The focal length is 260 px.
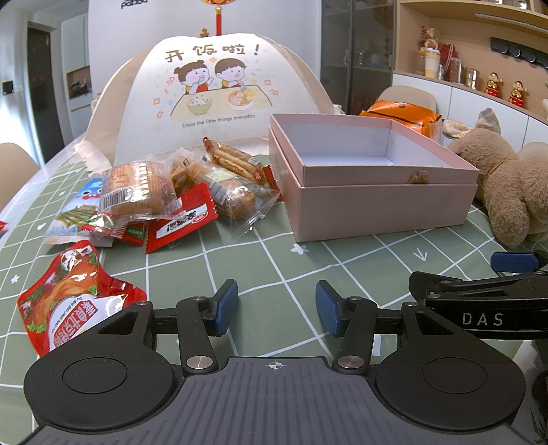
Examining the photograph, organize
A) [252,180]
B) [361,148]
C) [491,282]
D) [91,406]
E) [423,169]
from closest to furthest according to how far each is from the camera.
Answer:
[91,406], [491,282], [423,169], [252,180], [361,148]

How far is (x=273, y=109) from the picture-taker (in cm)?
39.4

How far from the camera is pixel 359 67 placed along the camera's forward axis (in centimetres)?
142.5

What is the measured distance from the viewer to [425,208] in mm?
208

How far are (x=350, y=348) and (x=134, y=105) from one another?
430mm

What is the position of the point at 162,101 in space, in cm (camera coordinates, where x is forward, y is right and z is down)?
(34.6, -18.0, -19.9)

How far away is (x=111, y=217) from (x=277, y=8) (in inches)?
82.65

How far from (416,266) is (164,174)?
0.789 feet

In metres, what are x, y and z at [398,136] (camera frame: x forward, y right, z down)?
(0.339, 0.187, -0.135)

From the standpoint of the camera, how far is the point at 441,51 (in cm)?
95.2

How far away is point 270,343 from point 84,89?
169.75 inches

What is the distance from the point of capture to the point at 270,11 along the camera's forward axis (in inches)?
57.07

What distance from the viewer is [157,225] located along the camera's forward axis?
0.219m

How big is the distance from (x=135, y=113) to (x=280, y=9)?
6.195ft

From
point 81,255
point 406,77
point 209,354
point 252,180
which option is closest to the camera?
point 209,354

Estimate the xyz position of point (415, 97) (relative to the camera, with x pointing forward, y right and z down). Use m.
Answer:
(1.028, 0.704, -0.645)

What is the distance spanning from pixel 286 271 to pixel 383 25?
1.692 m

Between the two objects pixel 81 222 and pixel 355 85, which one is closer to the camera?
pixel 81 222

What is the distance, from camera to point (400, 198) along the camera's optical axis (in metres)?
0.198

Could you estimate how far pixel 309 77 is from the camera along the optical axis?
618 mm

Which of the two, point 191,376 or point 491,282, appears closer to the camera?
point 191,376

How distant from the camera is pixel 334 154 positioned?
1.187 ft

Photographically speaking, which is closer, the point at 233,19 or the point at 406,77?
the point at 406,77
